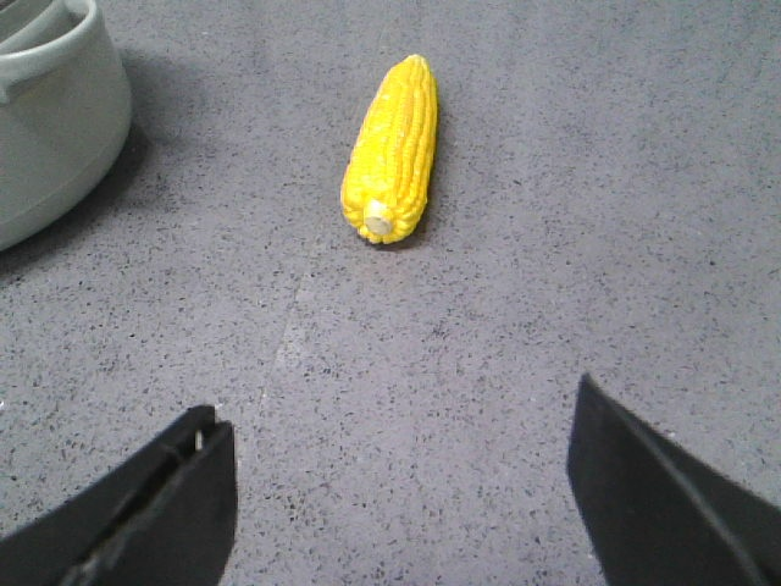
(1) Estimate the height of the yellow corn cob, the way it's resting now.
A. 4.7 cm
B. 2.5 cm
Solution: A.
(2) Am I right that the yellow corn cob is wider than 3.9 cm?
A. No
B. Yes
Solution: B.
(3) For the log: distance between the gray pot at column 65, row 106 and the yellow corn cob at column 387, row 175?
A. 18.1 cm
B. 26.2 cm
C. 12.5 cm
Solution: A.
